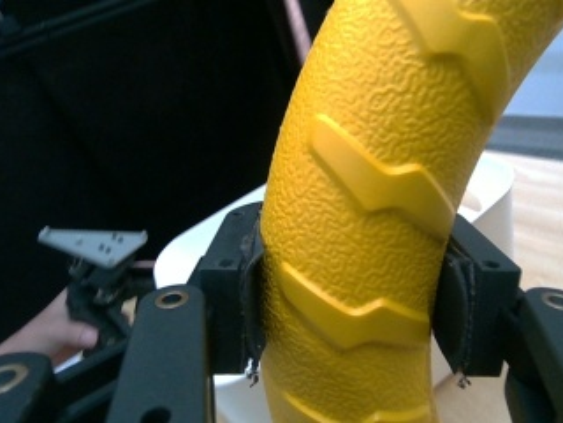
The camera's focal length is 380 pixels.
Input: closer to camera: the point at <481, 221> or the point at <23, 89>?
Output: The point at <481, 221>
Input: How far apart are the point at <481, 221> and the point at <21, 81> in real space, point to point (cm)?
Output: 122.2cm
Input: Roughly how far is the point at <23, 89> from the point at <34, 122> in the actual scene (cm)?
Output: 8.9cm
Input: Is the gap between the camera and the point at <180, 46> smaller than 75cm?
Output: No
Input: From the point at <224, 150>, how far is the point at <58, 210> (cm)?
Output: 55.3cm
